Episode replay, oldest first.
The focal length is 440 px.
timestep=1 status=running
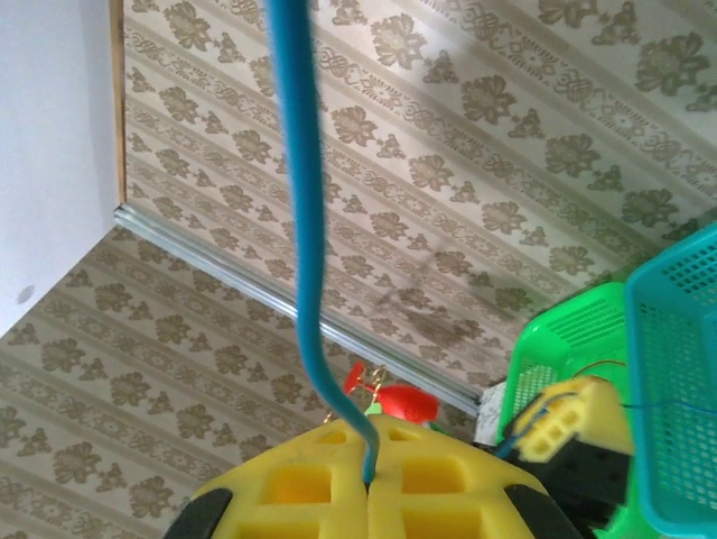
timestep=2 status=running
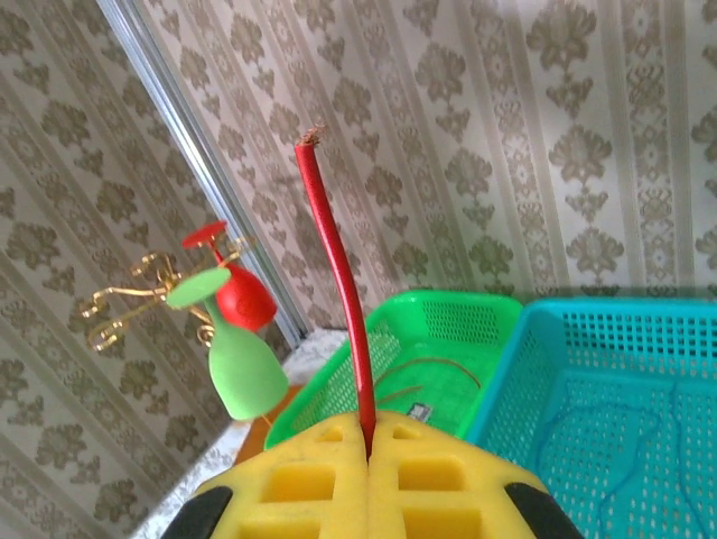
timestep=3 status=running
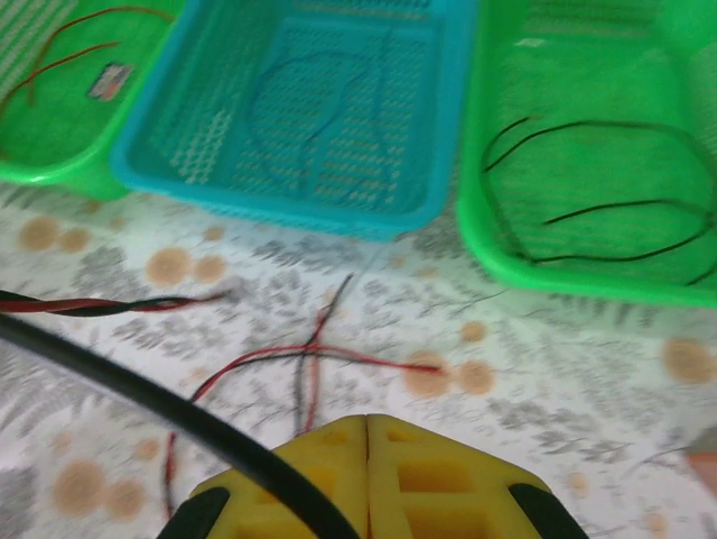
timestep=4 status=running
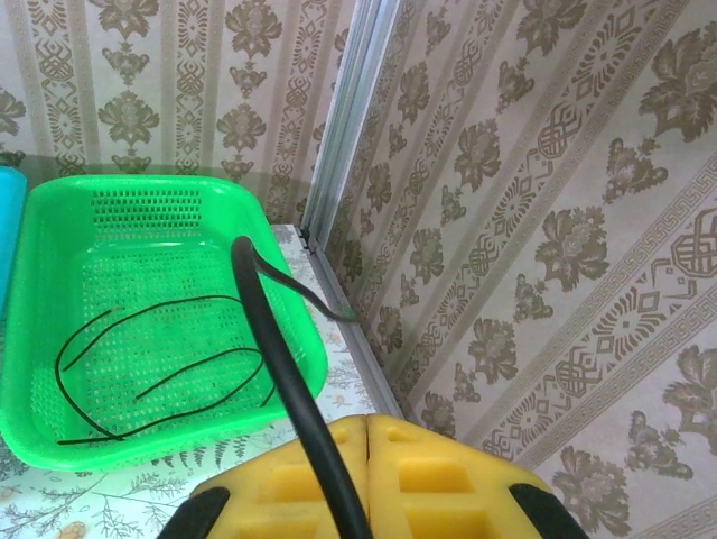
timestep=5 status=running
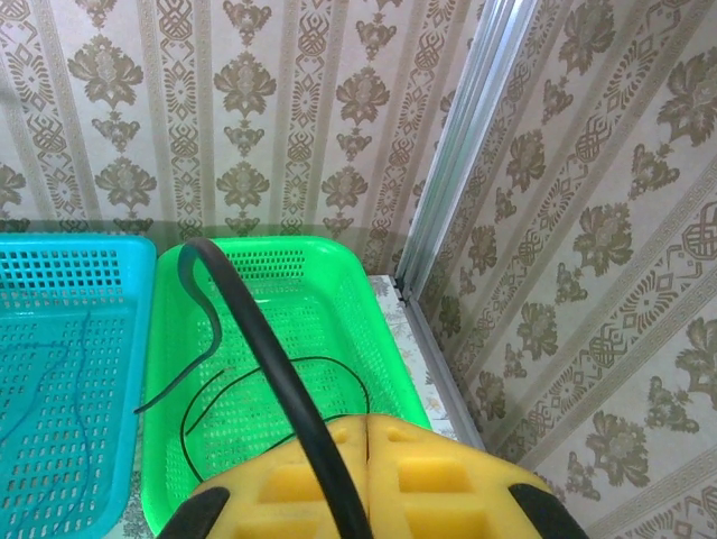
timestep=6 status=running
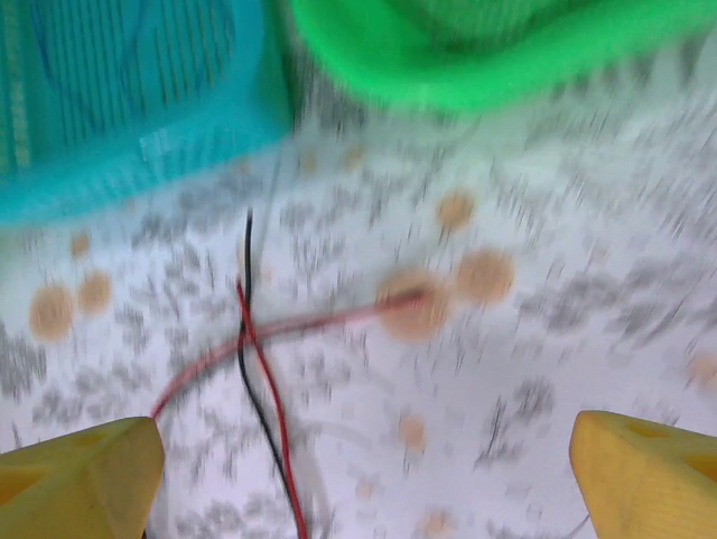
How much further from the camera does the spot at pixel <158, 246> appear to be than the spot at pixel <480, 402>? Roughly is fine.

68 mm.

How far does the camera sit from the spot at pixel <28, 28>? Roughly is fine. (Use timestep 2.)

637 mm.

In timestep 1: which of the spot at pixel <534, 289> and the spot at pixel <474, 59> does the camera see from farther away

The spot at pixel <534, 289>.

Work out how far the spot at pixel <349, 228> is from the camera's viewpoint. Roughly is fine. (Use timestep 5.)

685 mm.

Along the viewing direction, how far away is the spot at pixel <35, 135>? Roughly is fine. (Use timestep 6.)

315 mm.

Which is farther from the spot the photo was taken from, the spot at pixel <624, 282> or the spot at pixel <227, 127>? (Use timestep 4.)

The spot at pixel <227, 127>.

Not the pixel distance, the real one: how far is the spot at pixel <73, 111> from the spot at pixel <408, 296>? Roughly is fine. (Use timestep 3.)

437 mm.

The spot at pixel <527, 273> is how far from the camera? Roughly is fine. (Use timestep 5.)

509 mm.

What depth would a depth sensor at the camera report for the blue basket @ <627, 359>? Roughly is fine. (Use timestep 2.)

564 mm.

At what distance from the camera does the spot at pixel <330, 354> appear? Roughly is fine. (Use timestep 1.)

1027 mm.

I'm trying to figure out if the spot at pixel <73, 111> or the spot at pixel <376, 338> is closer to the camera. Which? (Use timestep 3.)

The spot at pixel <376, 338>.

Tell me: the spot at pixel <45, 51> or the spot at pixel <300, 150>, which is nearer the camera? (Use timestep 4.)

The spot at pixel <45, 51>.

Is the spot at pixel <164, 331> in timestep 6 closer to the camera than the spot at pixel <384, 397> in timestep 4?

Yes.

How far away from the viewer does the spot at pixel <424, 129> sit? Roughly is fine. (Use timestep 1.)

619 mm.

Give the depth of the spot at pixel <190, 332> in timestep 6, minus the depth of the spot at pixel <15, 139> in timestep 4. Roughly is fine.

-242 mm.

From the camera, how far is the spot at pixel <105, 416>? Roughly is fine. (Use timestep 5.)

479 mm.

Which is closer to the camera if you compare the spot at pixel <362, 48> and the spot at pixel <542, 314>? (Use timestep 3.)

The spot at pixel <542, 314>.

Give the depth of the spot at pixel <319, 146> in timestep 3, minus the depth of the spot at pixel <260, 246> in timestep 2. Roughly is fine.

-465 mm.

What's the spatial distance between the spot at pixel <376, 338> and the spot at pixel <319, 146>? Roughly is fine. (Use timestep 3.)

212 mm.

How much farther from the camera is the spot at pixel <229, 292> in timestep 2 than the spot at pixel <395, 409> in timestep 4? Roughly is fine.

109 mm.

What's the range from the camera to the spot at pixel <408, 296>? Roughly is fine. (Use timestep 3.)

393 mm.

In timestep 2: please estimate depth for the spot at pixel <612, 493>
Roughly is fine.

459 mm.

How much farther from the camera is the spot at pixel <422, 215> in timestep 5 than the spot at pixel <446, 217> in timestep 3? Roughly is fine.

267 mm.

